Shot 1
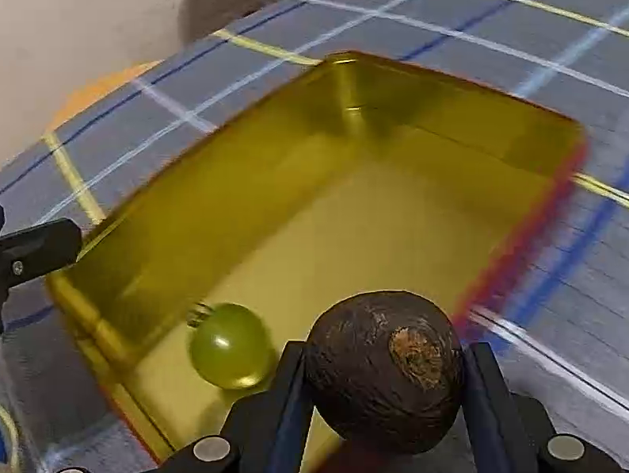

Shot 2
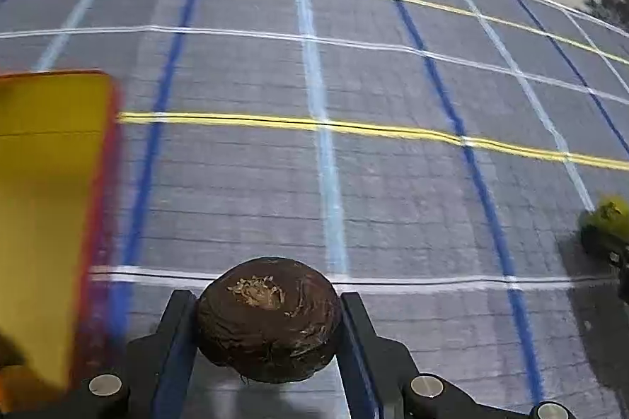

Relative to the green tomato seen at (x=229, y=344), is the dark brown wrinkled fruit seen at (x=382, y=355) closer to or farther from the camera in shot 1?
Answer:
closer
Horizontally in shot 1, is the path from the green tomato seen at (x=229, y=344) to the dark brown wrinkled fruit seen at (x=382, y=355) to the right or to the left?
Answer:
right
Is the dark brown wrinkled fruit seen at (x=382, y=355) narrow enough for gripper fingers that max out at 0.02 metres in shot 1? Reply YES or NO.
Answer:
NO.
